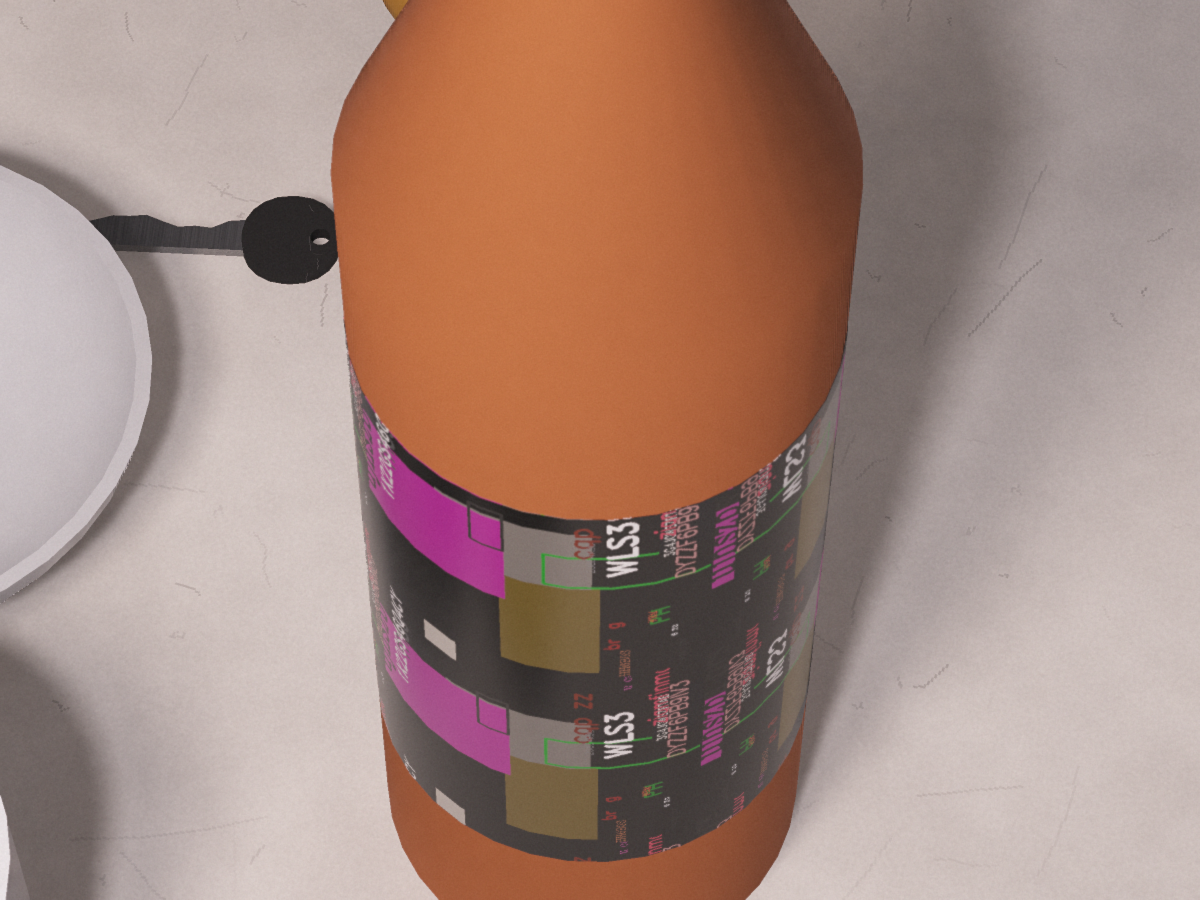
Q1. Which object lies further away from the lens, pixel (415, 126) or pixel (77, 491)?
A1. I'd go with pixel (77, 491).

Q2. how far apart the key at pixel (254, 238) and pixel (77, 491)
A2. They're about 7.5 centimetres apart.

Q3. I wonder if pixel (573, 435) is further away from the camera than the key at pixel (254, 238). Yes or no?
A3. no

Q4. Of the two, pixel (597, 689) and pixel (859, 763), which one is farther back?
A4. Pixel (859, 763) is farther.

Q5. I want to know how far pixel (392, 4) is from the camera.
A5. The depth is 72.8 centimetres.

Q6. Find the distance between pixel (499, 682) and the camera.
A6. That's 56.9 centimetres.

Q7. What distance is there between pixel (415, 126) and pixel (499, 682)?
A7. Straight line: 11.6 centimetres.

Q8. How far from pixel (597, 689) is pixel (859, 763)?
A8. My estimate is 11.9 centimetres.

